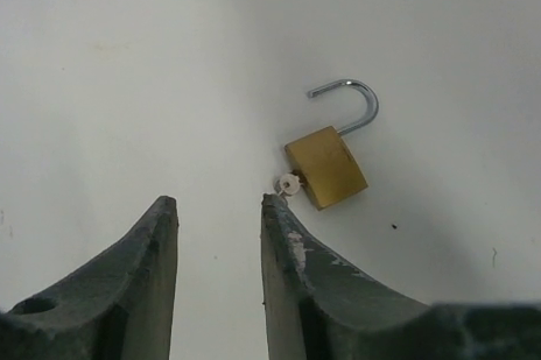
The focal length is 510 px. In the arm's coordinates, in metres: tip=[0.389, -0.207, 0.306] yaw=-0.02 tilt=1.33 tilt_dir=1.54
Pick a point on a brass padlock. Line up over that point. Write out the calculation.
Brass padlock: pixel (322, 161)
Spot straight below the gripper: (210, 320)
Error right in the picture ≈ 0.099 m
Error up in the picture ≈ 0.134 m
Picture right, in the arm's axes = (cos(yaw), sin(yaw)) = (cos(-0.02), sin(-0.02)) = (1.000, -0.020)
Picture up, in the arm's axes = (-sin(yaw), cos(yaw)) = (0.020, 1.000)
Move = error right × picture right + error up × picture up = 0.099 × (1.000, -0.020) + 0.134 × (0.020, 1.000) = (0.102, 0.132) m
New position = tip + move = (0.389, -0.207) + (0.102, 0.132) = (0.491, -0.075) m
Distance to move = √(0.102² + 0.132²) = 0.167 m
Lined up before the move (within 0.02 m)? 0.167 ≥ 0.02, so no
